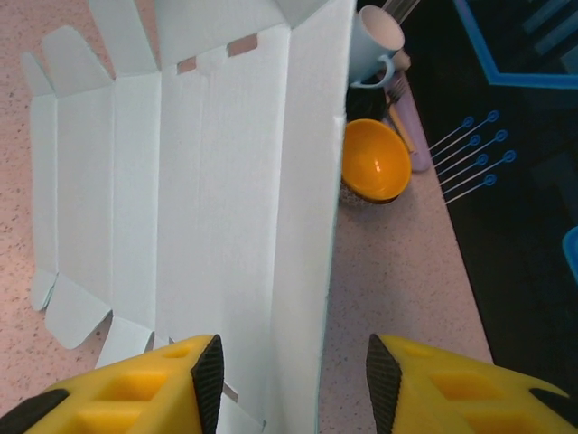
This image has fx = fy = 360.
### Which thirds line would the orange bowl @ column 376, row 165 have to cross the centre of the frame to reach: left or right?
Left

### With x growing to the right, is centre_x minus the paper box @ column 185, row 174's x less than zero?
No

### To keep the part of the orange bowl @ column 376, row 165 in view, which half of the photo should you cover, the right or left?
Left

